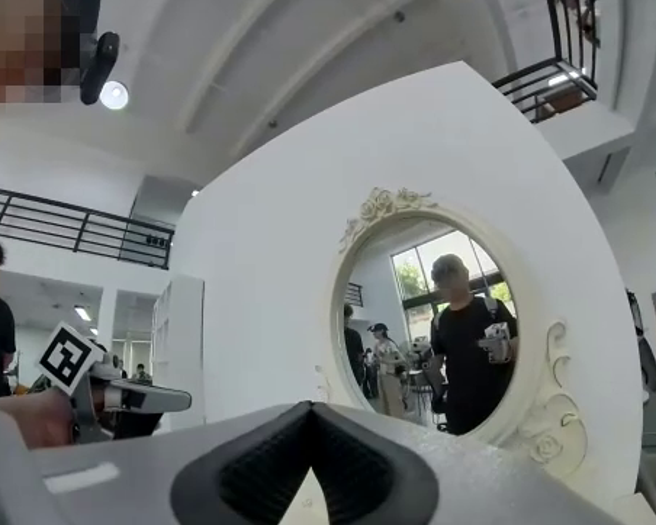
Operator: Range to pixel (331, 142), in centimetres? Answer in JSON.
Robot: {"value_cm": 86.3}
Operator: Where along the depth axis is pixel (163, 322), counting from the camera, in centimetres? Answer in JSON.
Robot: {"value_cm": 144.7}
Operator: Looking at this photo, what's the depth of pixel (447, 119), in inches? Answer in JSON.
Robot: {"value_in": 21.7}
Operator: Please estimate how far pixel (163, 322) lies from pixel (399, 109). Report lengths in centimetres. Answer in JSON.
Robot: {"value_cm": 198.8}
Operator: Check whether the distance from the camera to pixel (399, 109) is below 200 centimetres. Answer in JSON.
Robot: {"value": true}
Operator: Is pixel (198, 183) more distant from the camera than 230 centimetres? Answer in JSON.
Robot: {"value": true}
